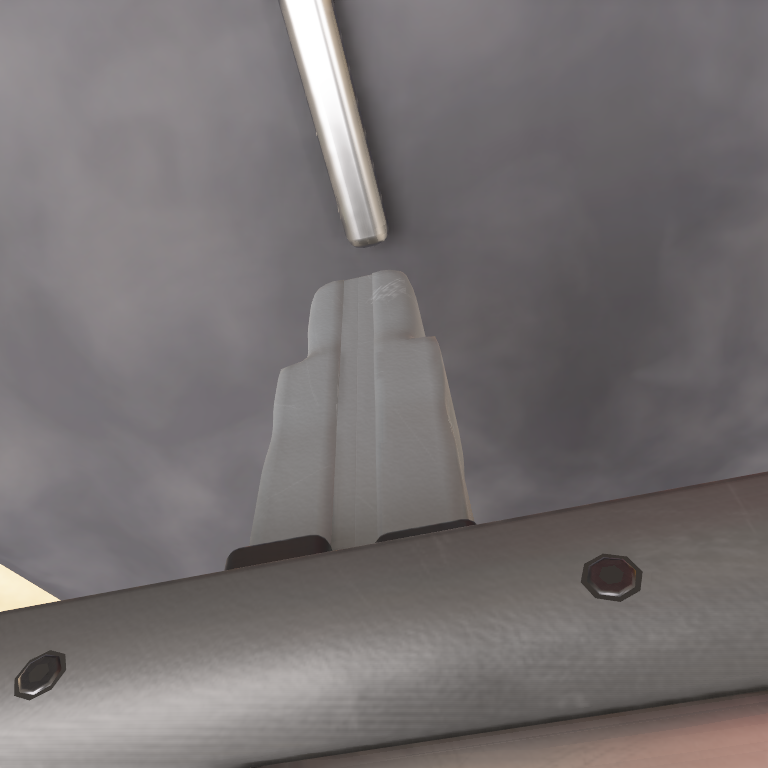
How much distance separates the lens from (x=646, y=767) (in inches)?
1.79

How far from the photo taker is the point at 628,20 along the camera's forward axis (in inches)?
6.13

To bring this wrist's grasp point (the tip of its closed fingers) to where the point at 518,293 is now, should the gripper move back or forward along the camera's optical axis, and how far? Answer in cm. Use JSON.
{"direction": "forward", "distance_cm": 4.1}

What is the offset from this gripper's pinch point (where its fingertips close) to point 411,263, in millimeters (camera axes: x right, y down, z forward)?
(10, -17, 35)

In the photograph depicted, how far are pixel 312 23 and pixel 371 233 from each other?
47 millimetres

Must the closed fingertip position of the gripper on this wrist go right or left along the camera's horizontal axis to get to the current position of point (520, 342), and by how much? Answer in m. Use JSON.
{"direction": "right", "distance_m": 0.041}

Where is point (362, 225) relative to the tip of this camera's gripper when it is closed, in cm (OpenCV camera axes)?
(-0.2, -2.4, 2.0)

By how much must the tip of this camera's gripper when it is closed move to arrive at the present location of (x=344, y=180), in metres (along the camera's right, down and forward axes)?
(-0.006, -0.033, 0.014)

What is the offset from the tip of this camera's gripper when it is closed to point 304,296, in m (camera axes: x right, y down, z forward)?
(-0.018, -0.009, 0.040)

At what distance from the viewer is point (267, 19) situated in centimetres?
15.4

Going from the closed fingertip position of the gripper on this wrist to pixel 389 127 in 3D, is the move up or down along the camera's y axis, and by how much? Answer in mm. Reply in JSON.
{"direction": "up", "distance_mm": 45}

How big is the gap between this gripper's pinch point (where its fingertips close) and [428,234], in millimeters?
41

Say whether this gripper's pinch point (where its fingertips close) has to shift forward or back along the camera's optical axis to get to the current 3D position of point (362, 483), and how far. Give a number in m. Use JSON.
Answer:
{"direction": "back", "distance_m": 0.057}

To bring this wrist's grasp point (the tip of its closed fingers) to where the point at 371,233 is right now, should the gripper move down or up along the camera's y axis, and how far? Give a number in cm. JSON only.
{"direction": "up", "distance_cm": 2.2}

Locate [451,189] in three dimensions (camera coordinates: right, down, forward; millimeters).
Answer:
(16, -48, 176)

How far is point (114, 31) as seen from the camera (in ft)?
0.507

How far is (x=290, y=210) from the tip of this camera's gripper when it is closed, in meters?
0.044

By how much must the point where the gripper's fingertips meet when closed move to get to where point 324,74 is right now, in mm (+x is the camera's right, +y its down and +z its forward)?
(-10, -52, 1)
